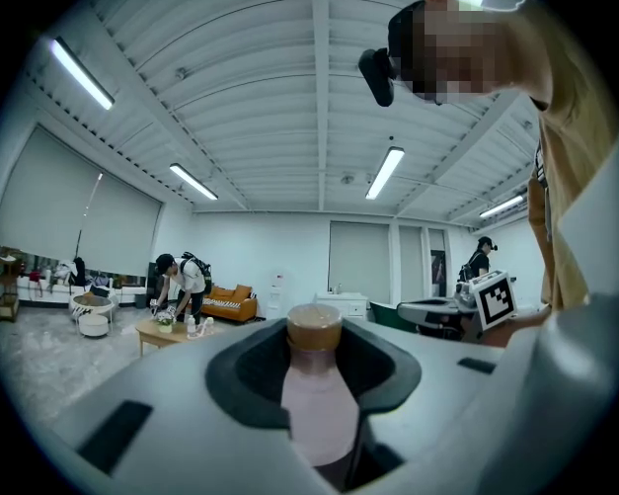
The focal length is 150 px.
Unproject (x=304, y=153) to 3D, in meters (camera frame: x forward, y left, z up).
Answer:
(1.924, 0.073, 1.349)

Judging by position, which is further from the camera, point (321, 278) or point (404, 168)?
point (321, 278)

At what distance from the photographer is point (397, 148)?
1327 millimetres

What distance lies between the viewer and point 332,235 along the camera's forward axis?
3.520m

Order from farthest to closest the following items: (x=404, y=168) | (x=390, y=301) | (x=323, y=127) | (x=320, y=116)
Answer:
(x=390, y=301), (x=404, y=168), (x=323, y=127), (x=320, y=116)

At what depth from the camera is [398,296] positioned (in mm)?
3106

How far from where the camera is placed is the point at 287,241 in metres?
3.436

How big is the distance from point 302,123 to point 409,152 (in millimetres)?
1496

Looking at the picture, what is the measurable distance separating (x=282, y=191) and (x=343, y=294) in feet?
8.184

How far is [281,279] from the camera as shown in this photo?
3.041 m

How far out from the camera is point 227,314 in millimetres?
2561

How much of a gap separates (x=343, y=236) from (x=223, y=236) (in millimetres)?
3024

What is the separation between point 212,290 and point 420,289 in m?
5.118

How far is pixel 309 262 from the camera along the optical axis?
3325mm

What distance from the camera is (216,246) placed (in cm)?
348.7

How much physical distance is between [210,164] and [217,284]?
2.711 metres

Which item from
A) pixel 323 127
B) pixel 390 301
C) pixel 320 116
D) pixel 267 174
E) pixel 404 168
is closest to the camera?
pixel 320 116

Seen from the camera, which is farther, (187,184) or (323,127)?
(187,184)

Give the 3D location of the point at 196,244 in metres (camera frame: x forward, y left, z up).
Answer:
(3.504, 3.070, 0.078)

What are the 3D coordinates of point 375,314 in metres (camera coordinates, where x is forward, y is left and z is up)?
(2.715, -1.336, -1.365)

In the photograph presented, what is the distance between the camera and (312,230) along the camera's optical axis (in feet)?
11.351

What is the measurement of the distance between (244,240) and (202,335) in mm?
2648

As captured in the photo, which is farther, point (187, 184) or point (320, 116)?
point (187, 184)
